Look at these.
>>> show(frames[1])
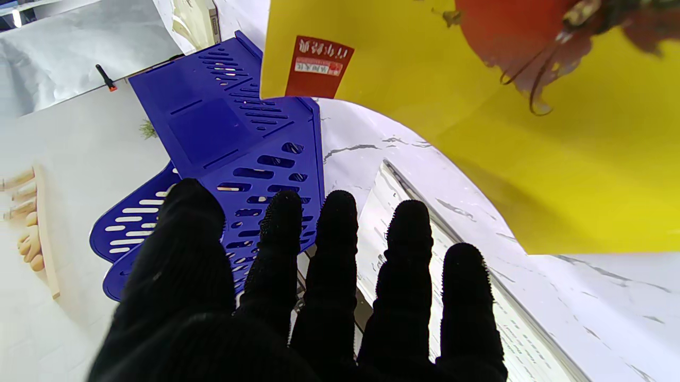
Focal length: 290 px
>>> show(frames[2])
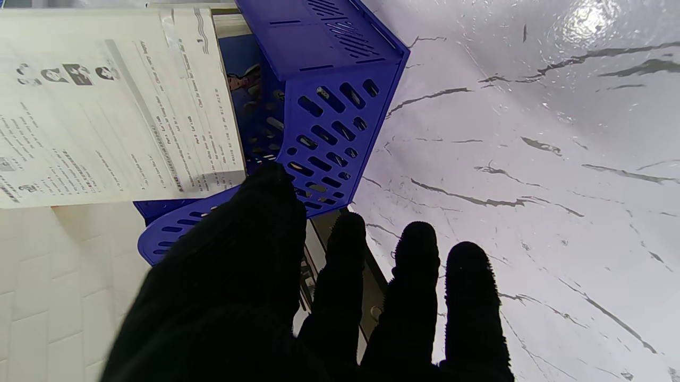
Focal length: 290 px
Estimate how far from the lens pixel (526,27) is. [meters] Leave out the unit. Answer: 0.175
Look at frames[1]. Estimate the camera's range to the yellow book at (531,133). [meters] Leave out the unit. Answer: 0.098
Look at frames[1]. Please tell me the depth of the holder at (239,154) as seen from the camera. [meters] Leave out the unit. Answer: 0.237
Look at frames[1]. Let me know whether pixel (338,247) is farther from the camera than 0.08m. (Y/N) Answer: Y
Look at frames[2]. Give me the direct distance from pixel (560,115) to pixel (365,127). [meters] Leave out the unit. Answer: 0.194
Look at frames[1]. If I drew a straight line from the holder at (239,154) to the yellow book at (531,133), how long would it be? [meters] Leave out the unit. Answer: 0.199
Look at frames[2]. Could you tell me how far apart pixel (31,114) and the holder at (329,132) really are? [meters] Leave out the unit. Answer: 0.281
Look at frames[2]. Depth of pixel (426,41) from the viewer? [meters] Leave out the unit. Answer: 0.247
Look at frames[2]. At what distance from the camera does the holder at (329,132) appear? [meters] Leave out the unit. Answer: 0.325
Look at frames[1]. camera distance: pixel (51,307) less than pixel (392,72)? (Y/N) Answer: N
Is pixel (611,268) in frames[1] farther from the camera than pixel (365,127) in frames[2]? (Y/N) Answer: N
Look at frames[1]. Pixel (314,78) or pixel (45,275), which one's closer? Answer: pixel (314,78)
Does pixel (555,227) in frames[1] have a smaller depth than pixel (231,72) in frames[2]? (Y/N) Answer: Y
